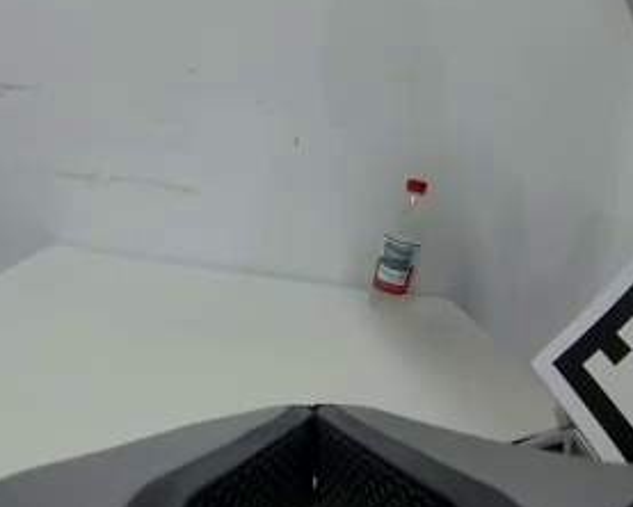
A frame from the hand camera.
How far is point (167, 83) from me, looking through this camera?
A. 55 cm
B. 87 cm
C. 139 cm
A
Which is farther away in this picture, point (215, 87) or point (90, 325)?
A. point (90, 325)
B. point (215, 87)
B
If I'm looking through this camera, how far away is point (183, 252)?
A. 34 cm
B. 64 cm
B
